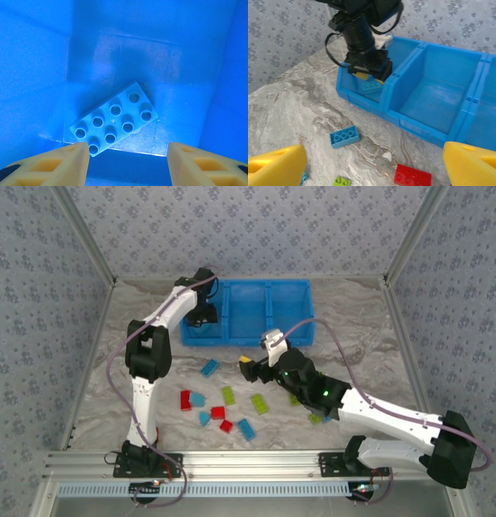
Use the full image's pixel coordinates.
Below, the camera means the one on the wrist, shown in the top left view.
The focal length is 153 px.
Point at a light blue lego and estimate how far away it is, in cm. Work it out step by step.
Position in the image: (114, 118)
Edge pixels: (82, 140), (147, 98)
Apparent span = √((147 − 82)² + (140 − 98)²) = 77 px
Physical span ≈ 6.0 cm
Depth = focal length × physical span ÷ apparent span = 153 × 6.0 ÷ 77 = 11.9 cm
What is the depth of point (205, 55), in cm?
11.9
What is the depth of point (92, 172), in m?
0.129
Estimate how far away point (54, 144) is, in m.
0.119
